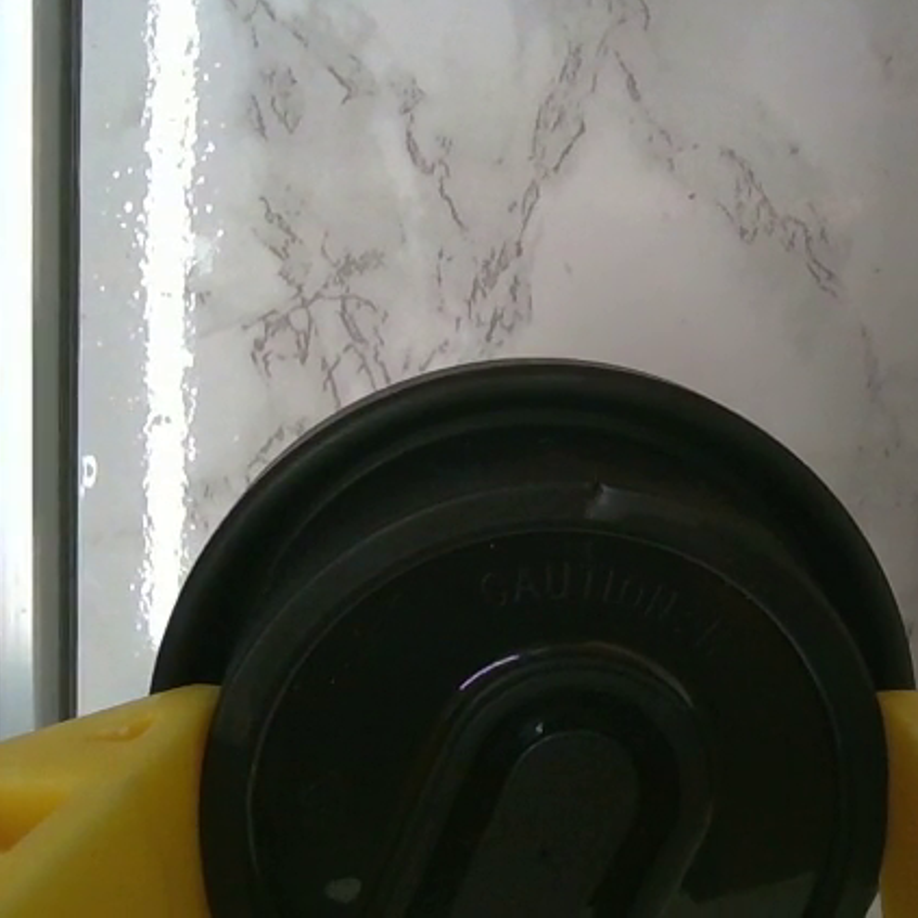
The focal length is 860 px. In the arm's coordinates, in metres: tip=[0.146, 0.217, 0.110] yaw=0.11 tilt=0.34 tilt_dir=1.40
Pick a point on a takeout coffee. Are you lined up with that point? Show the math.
Takeout coffee: pixel (539, 595)
Going straight down, the gripper lands at: (546, 729)
Error right in the picture ≈ -0.001 m
Error up in the picture ≈ 0.018 m
Picture right, in the arm's axes = (cos(yaw), sin(yaw)) = (cos(0.11), sin(0.11)) = (0.994, 0.110)
Picture up, in the arm's axes = (-sin(yaw), cos(yaw)) = (-0.110, 0.994)
Move = error right · picture right + error up · picture up = -0.001 · (0.994, 0.110) + 0.018 · (-0.110, 0.994) = (-0.003, 0.018) m
Goal = tip + move = (0.146, 0.217) + (-0.003, 0.018) = (0.143, 0.235) m
Distance to move = √((-0.003)² + 0.018²) = 0.018 m
Lined up (within 0.02 m)? 0.018 < 0.02, so yes
